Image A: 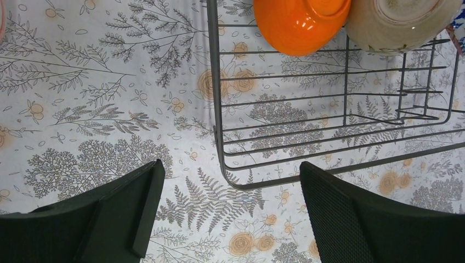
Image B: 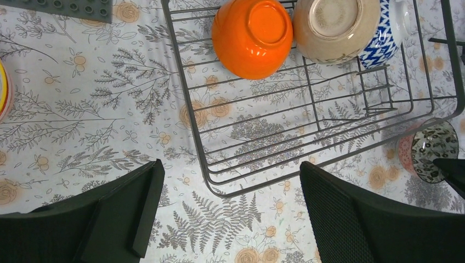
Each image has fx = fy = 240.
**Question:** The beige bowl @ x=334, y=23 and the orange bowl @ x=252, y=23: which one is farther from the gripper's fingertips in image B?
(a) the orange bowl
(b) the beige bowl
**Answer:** (b) the beige bowl

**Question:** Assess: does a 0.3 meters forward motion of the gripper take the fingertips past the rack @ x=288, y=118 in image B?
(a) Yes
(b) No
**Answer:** (a) Yes

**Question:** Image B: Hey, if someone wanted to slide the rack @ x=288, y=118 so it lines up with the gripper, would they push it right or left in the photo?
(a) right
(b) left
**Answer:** (b) left

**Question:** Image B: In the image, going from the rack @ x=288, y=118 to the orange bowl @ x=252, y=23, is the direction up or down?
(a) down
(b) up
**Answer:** (b) up

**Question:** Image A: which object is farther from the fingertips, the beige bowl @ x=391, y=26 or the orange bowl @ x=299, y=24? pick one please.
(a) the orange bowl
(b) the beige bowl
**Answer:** (b) the beige bowl

